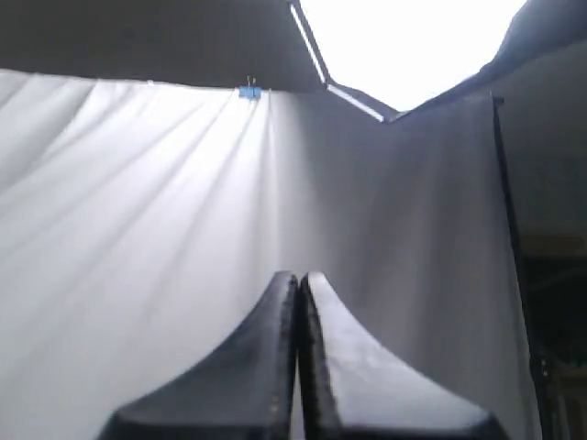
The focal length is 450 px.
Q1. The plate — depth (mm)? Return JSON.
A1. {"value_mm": null}

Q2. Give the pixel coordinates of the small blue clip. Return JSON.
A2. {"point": [249, 91]}

